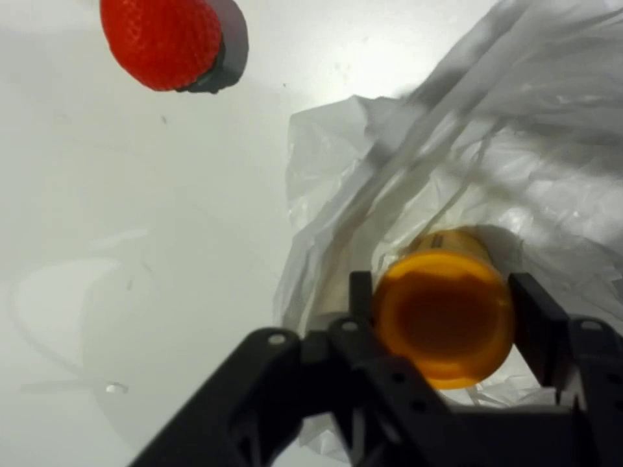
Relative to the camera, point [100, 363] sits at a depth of 31cm.
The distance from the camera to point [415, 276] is 16cm.
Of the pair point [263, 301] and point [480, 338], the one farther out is point [263, 301].
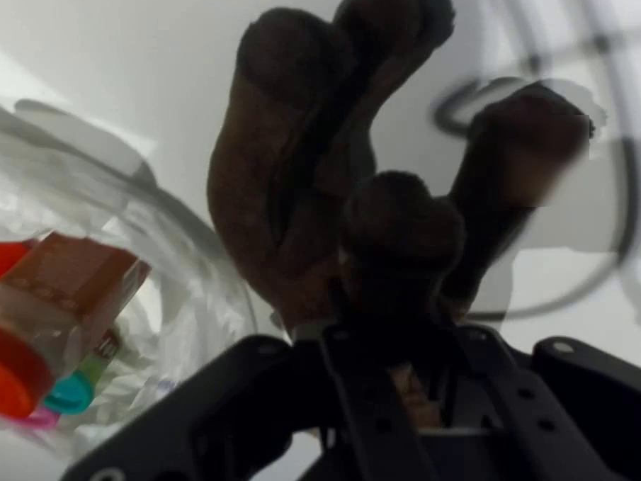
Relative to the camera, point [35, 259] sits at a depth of 23cm.
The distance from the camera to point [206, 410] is 10cm.
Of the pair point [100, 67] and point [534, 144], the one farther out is point [100, 67].
